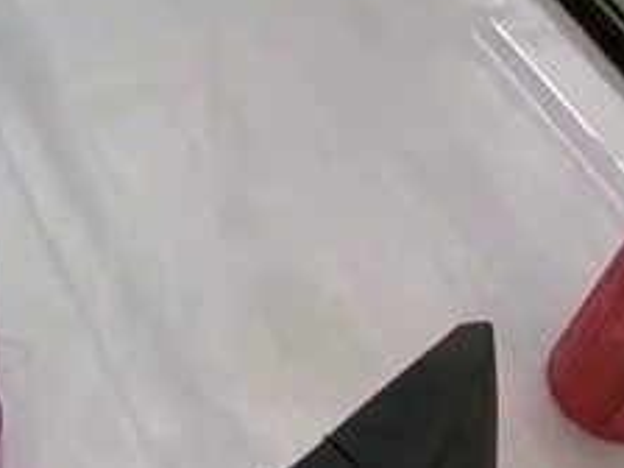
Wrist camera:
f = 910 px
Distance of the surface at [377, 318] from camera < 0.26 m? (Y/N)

N.

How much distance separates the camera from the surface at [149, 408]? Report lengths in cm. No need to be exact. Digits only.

31

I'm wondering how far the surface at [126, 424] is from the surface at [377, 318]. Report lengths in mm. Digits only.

97

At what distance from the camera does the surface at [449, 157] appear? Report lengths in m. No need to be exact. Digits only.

0.42

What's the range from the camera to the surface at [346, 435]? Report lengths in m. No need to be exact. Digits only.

0.08

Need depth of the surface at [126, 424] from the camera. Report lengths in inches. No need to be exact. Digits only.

12

